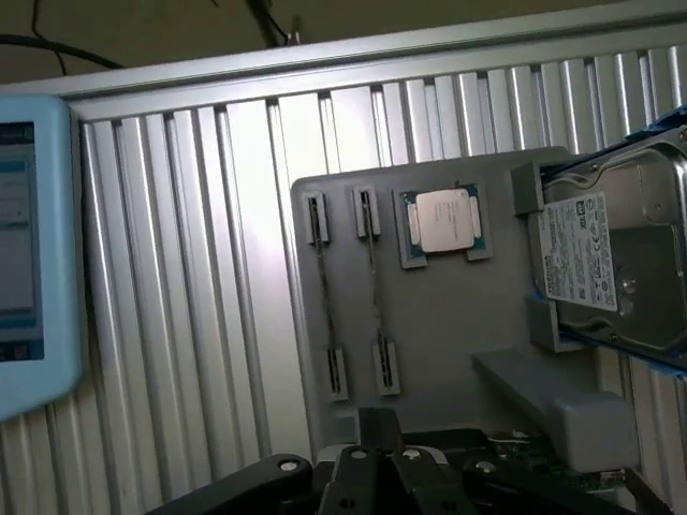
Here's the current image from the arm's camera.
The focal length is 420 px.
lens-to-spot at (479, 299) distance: 31.0 cm
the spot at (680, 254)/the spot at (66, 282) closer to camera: The spot at (680, 254)
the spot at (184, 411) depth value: 32.1 cm
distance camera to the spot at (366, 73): 31.8 cm
